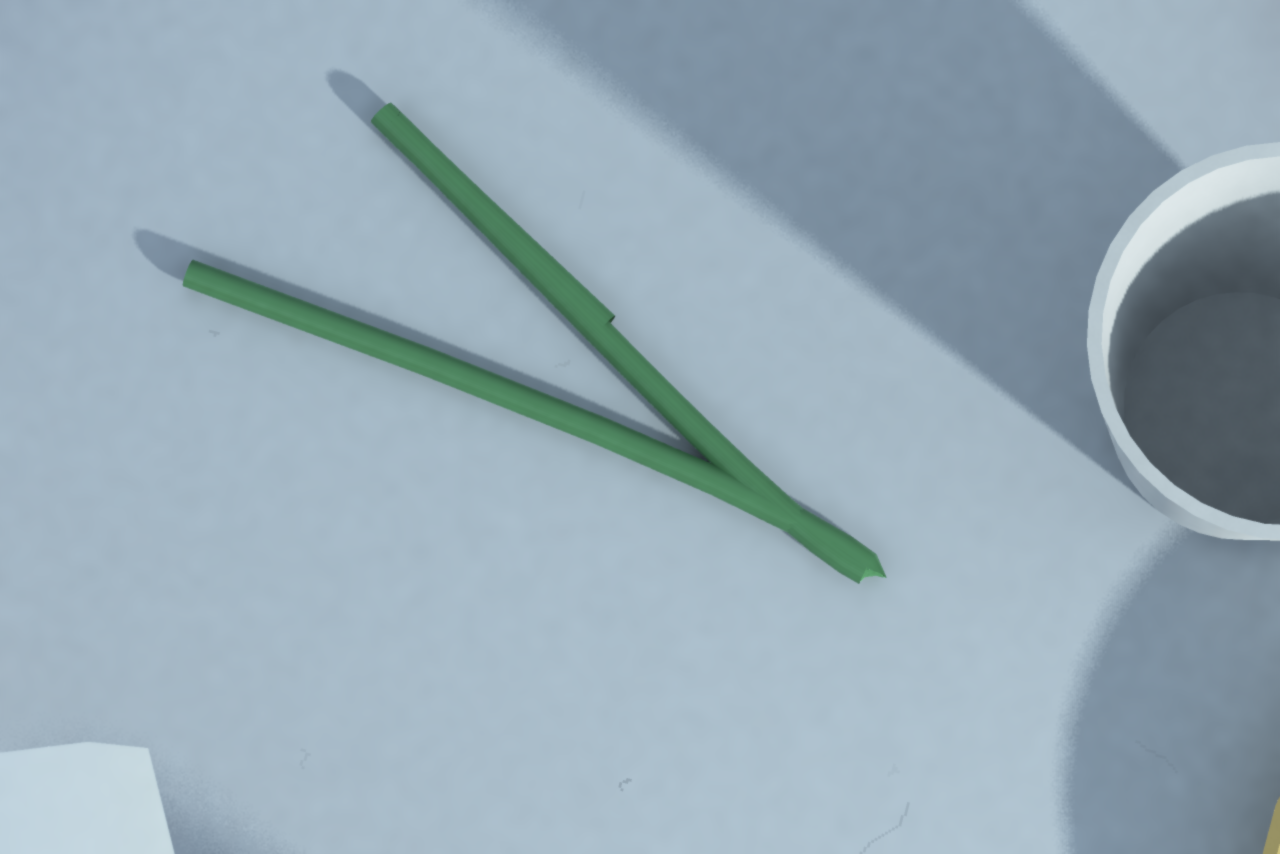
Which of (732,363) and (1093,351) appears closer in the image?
(1093,351)

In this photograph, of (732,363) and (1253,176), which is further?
(732,363)

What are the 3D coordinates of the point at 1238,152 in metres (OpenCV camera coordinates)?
(0.122, -0.056, 1.070)

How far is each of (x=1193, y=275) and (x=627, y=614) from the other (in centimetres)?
14.4

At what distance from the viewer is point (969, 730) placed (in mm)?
1142

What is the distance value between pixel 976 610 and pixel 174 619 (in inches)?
6.92

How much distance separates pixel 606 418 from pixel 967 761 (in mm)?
109

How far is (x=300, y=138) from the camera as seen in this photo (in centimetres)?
116.3

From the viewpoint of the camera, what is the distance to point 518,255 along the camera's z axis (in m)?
1.15

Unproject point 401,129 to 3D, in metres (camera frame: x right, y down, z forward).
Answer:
(-0.053, -0.066, 1.157)

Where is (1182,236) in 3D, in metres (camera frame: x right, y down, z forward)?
(0.114, -0.040, 1.102)

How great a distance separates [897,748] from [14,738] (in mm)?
193

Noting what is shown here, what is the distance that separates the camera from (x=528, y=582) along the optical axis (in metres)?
1.15

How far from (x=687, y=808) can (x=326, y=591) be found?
9.2cm

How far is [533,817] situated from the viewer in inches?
44.85

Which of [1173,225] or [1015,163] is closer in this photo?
[1173,225]

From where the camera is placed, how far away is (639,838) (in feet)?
3.73

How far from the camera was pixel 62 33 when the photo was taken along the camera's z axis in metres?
1.17

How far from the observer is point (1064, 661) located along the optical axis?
3.755ft

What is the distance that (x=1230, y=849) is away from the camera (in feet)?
3.73

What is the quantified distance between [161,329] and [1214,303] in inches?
9.15
